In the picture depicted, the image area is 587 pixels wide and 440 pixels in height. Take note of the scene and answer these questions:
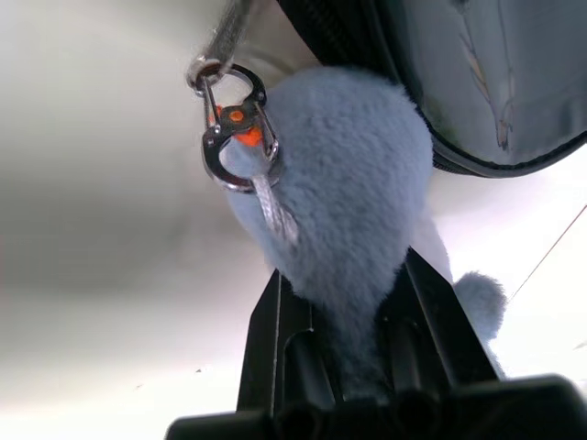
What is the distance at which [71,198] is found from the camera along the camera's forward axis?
0.309 feet

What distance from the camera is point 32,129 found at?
8.2cm

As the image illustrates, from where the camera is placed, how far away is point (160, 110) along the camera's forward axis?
0.288ft

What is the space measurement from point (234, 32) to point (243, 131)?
0.021 meters

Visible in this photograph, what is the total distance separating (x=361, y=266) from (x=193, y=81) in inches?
2.03

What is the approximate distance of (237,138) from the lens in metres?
0.069

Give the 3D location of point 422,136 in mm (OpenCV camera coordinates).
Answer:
(27, -17, 73)

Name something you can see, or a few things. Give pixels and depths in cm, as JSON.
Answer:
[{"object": "pale-blue plush zip charm", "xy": [340, 183], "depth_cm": 6.4}]

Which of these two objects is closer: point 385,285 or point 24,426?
point 385,285

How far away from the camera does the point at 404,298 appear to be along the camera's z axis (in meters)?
0.063

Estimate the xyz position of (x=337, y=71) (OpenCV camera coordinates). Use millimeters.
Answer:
(10, -30, 72)

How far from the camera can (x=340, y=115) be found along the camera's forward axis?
67 mm

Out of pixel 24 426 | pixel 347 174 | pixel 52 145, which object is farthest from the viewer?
pixel 24 426

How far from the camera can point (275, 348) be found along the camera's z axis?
59 mm

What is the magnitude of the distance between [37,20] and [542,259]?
30.1cm

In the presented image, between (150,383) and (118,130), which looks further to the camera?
(150,383)

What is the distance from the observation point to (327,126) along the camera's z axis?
6.6 cm

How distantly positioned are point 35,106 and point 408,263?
8.7cm
